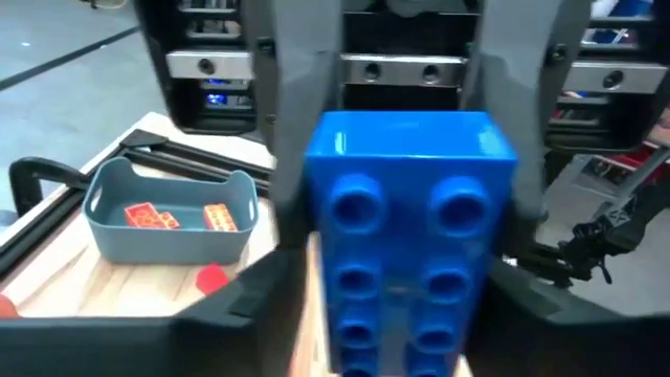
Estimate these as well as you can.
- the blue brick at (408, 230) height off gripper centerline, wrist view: up by 30 mm
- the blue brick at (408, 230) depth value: 57 mm
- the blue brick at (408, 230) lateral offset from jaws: right by 2 mm
